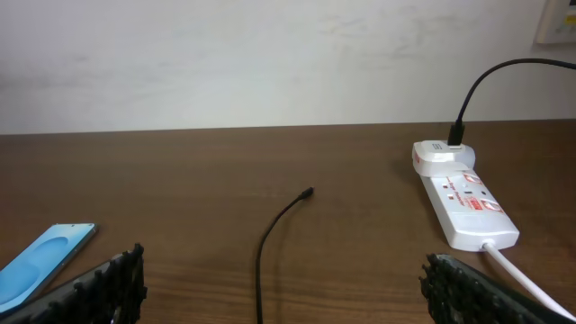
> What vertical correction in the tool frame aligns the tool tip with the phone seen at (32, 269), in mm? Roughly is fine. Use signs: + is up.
-178
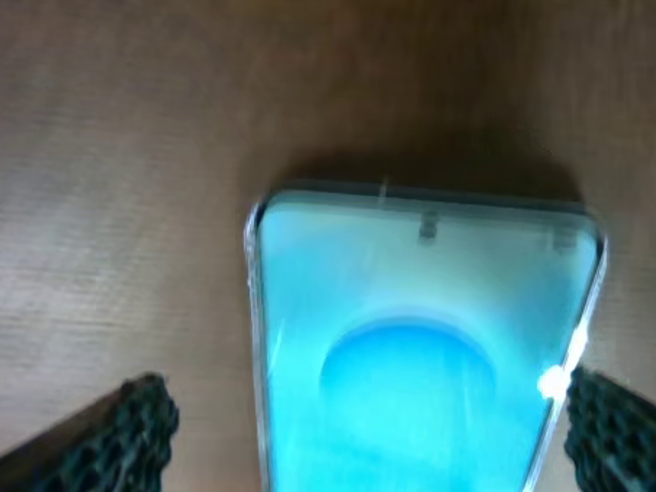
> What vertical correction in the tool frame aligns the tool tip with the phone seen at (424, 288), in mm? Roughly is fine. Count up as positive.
+19
